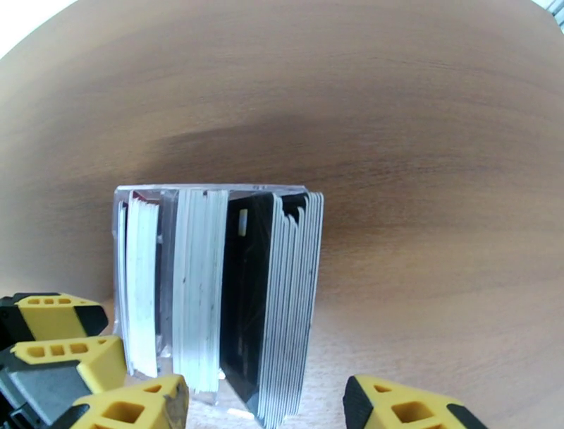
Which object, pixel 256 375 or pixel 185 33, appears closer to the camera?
pixel 256 375

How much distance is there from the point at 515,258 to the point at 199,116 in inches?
9.80

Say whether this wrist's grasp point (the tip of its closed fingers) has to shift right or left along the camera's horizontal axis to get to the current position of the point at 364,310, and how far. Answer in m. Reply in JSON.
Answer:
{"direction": "right", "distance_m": 0.051}

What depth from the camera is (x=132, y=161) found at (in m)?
0.187

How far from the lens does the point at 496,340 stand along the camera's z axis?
16.4 centimetres

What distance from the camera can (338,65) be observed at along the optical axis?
174 millimetres

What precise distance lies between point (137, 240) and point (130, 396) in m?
0.075

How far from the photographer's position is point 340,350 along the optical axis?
176mm

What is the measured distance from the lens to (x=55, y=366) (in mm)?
85

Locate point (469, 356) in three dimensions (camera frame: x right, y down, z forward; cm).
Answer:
(14.1, 9.0, 16.7)

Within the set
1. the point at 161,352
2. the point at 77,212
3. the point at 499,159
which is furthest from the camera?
the point at 77,212

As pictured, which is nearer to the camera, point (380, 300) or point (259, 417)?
point (259, 417)

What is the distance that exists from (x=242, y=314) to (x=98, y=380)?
0.241 feet

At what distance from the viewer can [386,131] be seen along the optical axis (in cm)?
17.2

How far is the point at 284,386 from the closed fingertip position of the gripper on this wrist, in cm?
2.1

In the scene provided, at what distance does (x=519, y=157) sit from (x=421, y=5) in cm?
15.2

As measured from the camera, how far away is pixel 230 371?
123 mm

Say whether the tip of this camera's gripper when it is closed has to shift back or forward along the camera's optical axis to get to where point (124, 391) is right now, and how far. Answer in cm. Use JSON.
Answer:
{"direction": "back", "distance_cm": 2.2}

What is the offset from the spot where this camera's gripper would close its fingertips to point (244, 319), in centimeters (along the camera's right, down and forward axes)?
(-1.5, -1.5, 2.4)

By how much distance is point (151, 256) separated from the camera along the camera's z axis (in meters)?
0.125

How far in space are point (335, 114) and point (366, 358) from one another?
15.7cm

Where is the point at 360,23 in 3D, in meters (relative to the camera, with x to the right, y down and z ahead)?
(0.063, -0.158, 0.172)

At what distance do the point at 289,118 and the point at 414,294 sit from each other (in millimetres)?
136

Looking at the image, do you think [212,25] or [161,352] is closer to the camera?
[161,352]

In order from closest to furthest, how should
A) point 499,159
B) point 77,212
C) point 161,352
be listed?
point 161,352 → point 499,159 → point 77,212

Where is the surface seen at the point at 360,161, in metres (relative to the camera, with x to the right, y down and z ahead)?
(0.051, -0.044, 0.174)

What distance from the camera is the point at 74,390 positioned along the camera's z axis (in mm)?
89
